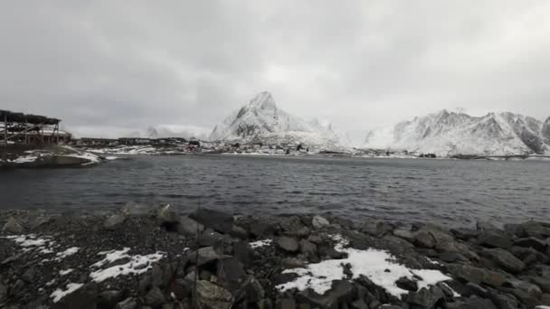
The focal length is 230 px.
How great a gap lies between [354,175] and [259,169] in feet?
85.4

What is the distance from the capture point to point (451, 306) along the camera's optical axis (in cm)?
605

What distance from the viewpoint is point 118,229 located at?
10.0 meters

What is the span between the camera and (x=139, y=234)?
9750 millimetres

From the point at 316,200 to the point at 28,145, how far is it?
5620 centimetres

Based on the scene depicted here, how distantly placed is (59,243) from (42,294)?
10.7ft

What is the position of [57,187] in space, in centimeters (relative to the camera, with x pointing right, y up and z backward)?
(-2432, -369, -2527)

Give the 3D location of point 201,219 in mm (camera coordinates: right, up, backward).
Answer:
(-3977, -3489, -12195)

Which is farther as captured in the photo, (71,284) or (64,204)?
(64,204)

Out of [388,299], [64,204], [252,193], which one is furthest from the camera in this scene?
[252,193]

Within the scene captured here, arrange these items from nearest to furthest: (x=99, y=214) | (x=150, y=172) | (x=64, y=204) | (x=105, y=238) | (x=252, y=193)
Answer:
(x=105, y=238)
(x=99, y=214)
(x=64, y=204)
(x=252, y=193)
(x=150, y=172)

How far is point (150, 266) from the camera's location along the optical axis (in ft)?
24.5

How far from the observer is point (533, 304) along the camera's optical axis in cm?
674

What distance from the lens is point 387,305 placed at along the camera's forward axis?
20.0 ft

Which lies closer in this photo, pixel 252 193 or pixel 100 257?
pixel 100 257

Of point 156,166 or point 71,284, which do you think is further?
point 156,166

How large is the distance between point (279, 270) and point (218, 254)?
2296mm

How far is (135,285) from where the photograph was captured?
6.62 m

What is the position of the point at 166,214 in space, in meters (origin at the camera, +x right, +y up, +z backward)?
(-5.67, -3.16, -11.86)

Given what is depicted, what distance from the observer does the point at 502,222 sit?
18141mm

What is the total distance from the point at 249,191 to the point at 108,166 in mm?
41383

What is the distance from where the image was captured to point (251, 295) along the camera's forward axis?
632 centimetres

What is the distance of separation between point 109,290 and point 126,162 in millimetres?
75661
